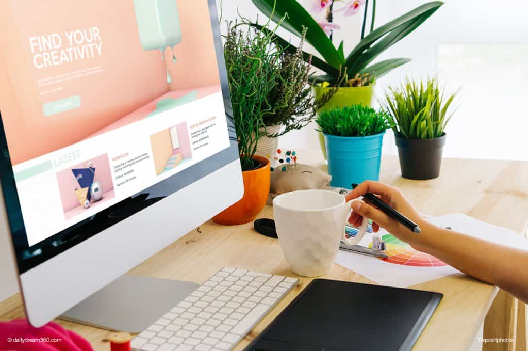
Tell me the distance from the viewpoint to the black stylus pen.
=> 107.2 cm.
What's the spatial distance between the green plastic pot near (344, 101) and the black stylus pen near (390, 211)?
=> 45.1 cm.
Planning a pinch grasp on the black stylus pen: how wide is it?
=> 1.1 cm.
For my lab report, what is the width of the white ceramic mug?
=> 10.6 cm.
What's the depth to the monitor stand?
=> 100.7 cm.
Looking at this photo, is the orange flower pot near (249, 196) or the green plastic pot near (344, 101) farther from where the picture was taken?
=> The green plastic pot.
